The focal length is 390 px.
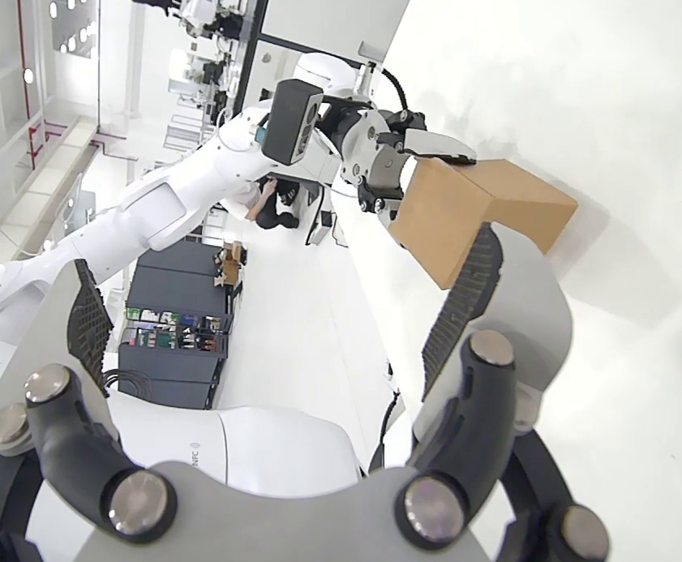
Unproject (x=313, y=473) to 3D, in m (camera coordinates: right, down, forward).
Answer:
(-0.043, 0.246, 0.514)

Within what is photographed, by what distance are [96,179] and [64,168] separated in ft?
1.587

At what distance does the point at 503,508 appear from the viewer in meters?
0.363

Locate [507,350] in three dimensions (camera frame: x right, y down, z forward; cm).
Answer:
(3.0, 1.3, 7.8)

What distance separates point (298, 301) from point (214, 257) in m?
2.554

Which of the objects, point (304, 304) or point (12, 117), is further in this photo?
point (12, 117)

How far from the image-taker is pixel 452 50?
0.498 m

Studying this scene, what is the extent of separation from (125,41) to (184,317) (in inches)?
174.51

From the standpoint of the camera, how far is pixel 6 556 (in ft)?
0.192

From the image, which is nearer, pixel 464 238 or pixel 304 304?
pixel 464 238

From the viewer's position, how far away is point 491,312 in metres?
0.084

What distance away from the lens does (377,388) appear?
2023 mm

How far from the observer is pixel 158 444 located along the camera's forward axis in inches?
17.83

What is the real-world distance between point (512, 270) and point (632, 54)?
12.90 inches

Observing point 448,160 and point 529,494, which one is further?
point 448,160

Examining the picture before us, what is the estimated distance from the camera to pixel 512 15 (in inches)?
16.19

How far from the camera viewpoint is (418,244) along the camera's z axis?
0.324 metres

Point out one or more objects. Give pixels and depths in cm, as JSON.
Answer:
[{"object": "carton", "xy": [479, 209], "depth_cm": 26.7}]
